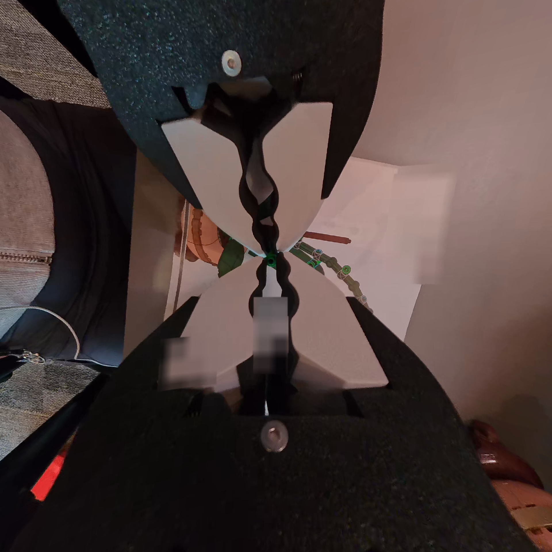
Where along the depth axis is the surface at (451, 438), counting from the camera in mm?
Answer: Roughly 52 mm
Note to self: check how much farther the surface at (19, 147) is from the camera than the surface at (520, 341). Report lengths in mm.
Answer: Roughly 48 mm
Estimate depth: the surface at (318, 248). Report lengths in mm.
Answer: Roughly 163 mm
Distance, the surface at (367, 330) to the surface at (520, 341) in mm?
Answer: Roughly 172 mm
